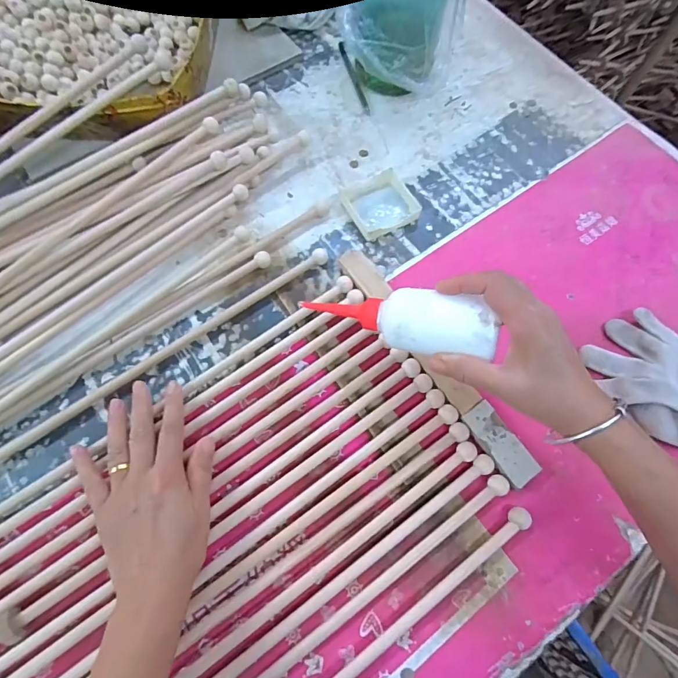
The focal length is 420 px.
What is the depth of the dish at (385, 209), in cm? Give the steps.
Edge pixels: (350, 219), (410, 191)
Actual size ≈ 7.9 cm
Apparent size = √((410 - 350)² + (219 - 191)²) = 66 px
Depth = focal length · actual size / apparent size = 420 · 7.9 / 66 = 50.3 cm
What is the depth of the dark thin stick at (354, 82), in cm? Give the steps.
Edge pixels: (339, 41), (369, 114)
Actual size ≈ 11.1 cm
Apparent size = √((369 - 339)² + (114 - 41)²) = 79 px
Depth = focal length · actual size / apparent size = 420 · 11.1 / 79 = 59.0 cm
